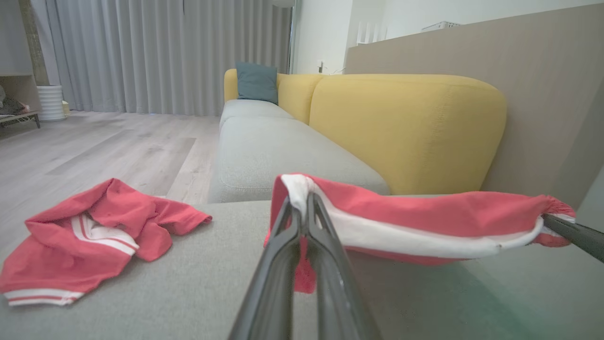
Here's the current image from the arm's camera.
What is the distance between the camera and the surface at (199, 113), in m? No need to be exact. 3.45 meters
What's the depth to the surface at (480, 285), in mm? 299 millimeters
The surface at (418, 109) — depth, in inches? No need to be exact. 28 inches
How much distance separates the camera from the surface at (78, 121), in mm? 2445 millimeters
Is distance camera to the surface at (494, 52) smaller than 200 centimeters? yes
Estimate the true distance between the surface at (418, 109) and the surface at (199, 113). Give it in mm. 3421 millimeters
